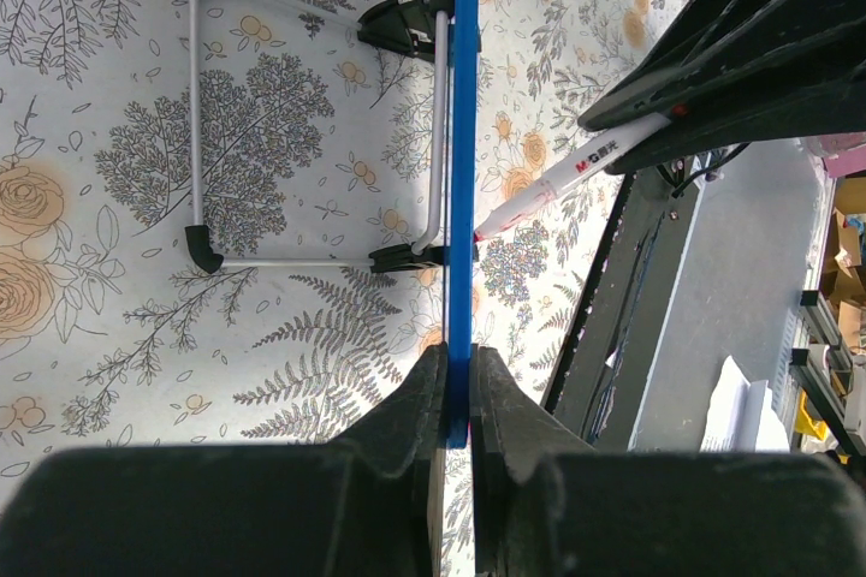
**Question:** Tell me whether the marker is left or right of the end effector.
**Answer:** right

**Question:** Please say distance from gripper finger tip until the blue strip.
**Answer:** 8.8 cm

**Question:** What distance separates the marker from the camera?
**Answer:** 16.7 cm

